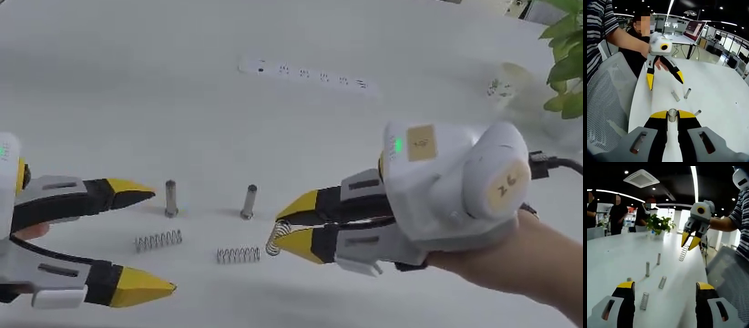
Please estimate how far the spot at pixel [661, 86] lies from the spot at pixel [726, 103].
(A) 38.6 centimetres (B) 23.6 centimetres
A
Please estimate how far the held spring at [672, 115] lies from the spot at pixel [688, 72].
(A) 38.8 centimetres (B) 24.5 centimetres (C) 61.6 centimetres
A
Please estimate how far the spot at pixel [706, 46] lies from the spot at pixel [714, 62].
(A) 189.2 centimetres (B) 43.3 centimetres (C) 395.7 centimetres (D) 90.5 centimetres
A
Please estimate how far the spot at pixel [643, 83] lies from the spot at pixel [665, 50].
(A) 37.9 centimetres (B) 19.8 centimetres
B
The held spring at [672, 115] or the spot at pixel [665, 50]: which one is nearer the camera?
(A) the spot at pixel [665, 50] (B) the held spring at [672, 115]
B
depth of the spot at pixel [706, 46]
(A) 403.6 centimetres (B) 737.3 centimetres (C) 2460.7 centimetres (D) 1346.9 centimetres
A
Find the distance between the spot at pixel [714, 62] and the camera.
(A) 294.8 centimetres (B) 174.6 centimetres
A
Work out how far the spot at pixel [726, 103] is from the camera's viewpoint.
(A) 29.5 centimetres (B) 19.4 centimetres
A
